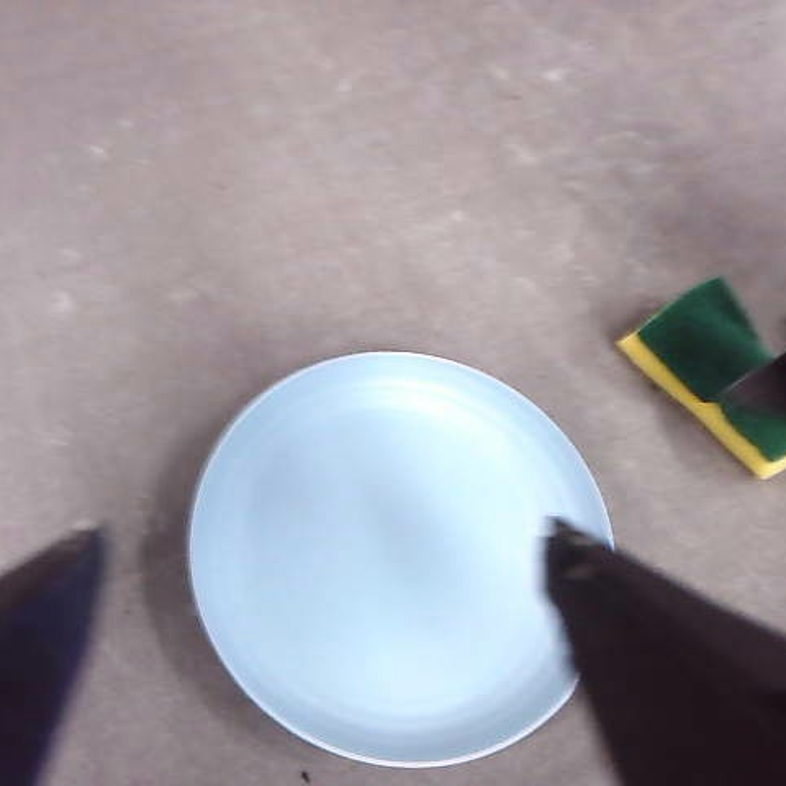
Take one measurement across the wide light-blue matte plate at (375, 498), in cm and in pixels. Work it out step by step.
Physical size ≈ 20.1 cm
Edges: (344, 754), (442, 358)
Apparent size = √((442 - 344)² + (754 - 358)²) = 408 px
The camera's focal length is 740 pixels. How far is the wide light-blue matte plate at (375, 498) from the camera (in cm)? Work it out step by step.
Depth = focal length · physical size / apparent size = 740 · 20.1 / 408 = 36.5 cm
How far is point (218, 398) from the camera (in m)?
0.422
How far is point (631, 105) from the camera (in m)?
0.550
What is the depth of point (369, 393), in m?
0.408
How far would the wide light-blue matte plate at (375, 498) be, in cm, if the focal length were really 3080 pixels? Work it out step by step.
Depth = focal length · physical size / apparent size = 3080 · 20.1 / 408 = 151.7 cm
